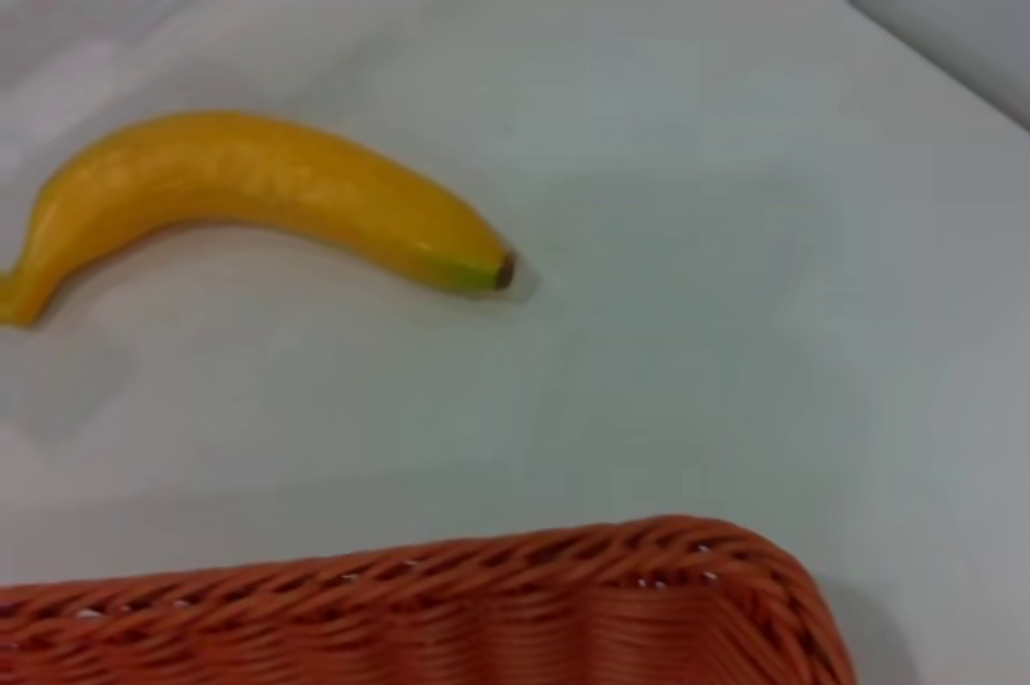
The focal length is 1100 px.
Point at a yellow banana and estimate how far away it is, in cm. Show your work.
Pixel: (254, 181)
Edges: (28, 225), (456, 195)
Apparent span = sqrt((456 - 28)^2 + (225 - 195)^2) = 429 px
Actual span: about 14.5 cm
Depth = focal length * actual span / apparent span = 1100 * 14.5 / 429 = 37.2 cm
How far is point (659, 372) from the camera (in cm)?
36.8
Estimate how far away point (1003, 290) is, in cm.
37.4
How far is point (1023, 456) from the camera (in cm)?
35.0
